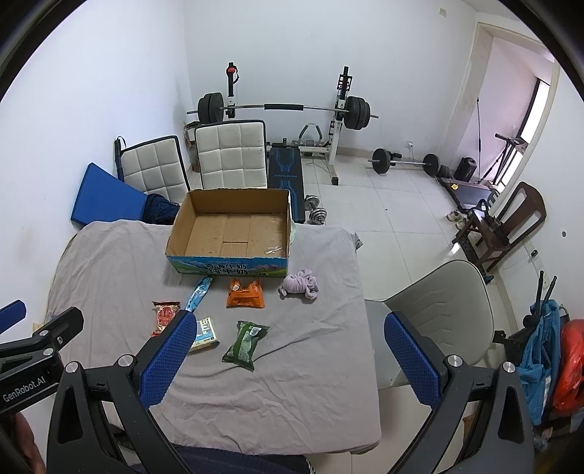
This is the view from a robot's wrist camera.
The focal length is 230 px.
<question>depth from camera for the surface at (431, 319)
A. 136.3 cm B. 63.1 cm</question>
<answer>B. 63.1 cm</answer>
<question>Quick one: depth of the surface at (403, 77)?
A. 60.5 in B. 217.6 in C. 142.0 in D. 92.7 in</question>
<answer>A. 60.5 in</answer>
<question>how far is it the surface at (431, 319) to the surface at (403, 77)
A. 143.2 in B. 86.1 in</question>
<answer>B. 86.1 in</answer>
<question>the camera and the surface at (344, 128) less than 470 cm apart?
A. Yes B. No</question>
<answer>A. Yes</answer>
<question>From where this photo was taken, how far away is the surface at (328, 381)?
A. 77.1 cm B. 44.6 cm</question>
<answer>B. 44.6 cm</answer>
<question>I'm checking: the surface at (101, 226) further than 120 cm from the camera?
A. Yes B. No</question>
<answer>B. No</answer>
